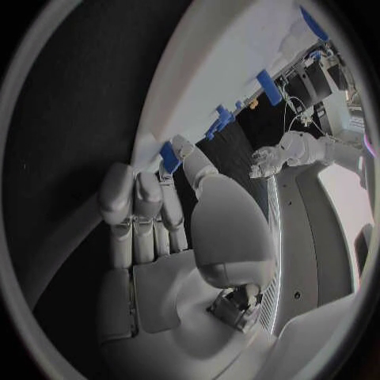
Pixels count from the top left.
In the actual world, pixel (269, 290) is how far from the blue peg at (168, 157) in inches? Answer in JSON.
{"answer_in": 60.9}
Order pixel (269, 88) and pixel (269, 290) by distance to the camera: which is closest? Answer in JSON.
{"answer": "pixel (269, 88)"}
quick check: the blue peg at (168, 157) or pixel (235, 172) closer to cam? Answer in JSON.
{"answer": "blue peg at (168, 157)"}
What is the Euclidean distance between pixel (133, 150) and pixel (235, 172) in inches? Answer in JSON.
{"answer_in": 51.2}
